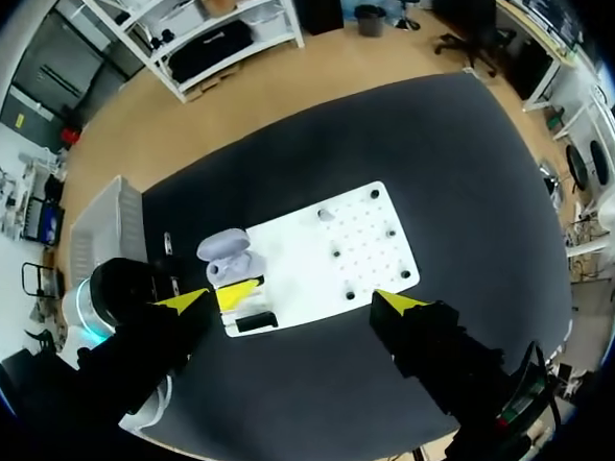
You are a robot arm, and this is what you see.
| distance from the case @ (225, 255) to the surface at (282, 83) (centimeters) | 159 |
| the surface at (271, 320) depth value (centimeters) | 28 |
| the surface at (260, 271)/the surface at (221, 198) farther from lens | surface at (221, 198) |
